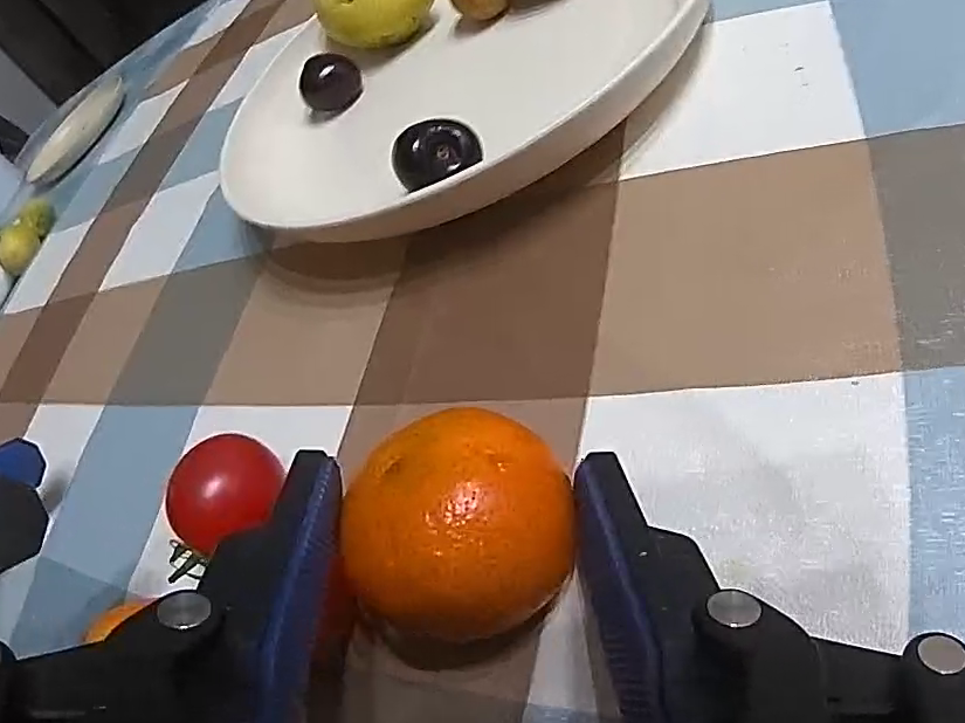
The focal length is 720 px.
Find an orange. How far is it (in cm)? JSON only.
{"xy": [456, 543], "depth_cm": 10.8}
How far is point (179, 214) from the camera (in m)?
0.33
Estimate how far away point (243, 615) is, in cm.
7.9
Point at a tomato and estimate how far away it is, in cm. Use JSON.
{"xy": [222, 490], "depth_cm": 15.6}
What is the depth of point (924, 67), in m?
0.15
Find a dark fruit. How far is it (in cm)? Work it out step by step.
Location: (436, 146)
Edges: (393, 168), (473, 131)
Size in the image = √((473 − 393)² + (168 − 131)²) = 88 px
Physical size ≈ 2.5 cm
Depth = focal length × physical size / size in the image = 720 × 2.5 / 88 = 20.5 cm
